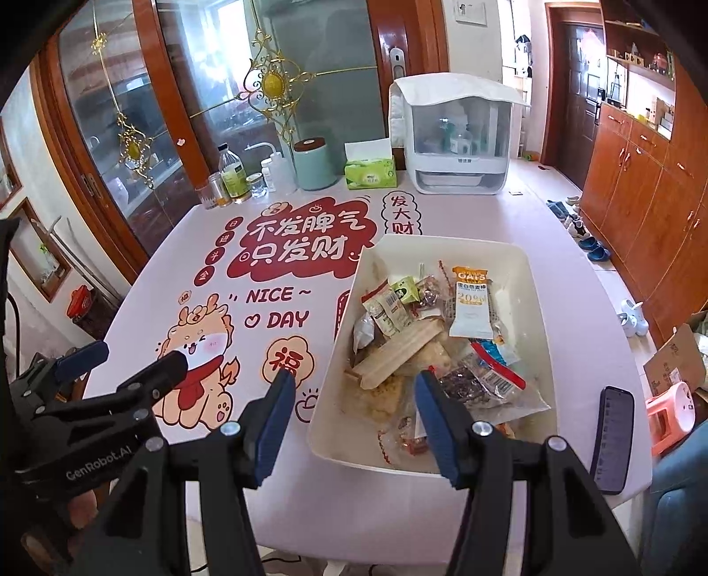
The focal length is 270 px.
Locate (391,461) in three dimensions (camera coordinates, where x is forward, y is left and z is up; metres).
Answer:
(0.263, -0.041, -0.174)

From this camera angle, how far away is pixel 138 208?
116.1 cm

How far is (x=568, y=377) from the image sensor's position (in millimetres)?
287

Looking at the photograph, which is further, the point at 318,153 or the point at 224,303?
the point at 318,153

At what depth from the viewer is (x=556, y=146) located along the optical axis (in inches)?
80.16

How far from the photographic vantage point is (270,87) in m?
0.547

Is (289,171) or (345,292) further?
(289,171)

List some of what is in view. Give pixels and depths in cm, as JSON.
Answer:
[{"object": "white rectangular bin", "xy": [447, 248], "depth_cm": 37.8}, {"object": "long tan packet", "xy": [396, 352], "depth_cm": 28.2}, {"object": "white-and-orange oat bar", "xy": [472, 304], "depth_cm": 31.2}]

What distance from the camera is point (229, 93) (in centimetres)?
55.1

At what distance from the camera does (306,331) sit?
0.407m

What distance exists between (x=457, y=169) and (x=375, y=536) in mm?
675

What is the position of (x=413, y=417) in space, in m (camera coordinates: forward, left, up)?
(0.282, -0.066, -0.127)

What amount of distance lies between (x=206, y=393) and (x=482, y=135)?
2.432 ft

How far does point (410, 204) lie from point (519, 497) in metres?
0.596

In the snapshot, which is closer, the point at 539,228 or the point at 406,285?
the point at 406,285

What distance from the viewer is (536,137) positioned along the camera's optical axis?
2.128 metres

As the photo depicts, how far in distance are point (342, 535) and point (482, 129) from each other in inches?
29.74

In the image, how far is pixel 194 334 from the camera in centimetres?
43.6
